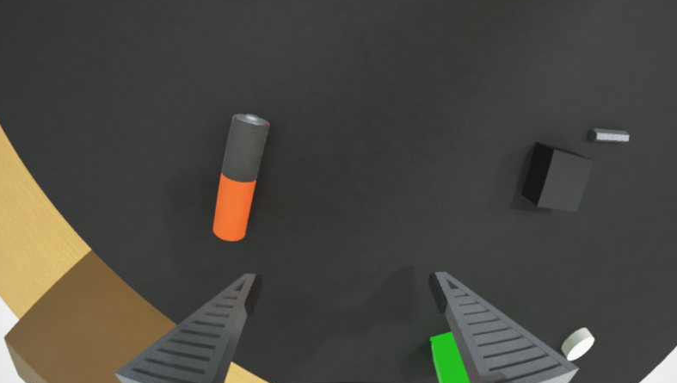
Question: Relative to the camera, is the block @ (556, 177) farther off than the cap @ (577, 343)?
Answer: no

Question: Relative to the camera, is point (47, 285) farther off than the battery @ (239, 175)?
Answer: yes

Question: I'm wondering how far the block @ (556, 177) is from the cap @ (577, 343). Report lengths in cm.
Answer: 16.0

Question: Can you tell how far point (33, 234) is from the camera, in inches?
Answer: 50.2

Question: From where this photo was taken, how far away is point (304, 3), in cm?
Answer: 9.4

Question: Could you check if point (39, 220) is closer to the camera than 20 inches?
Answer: no

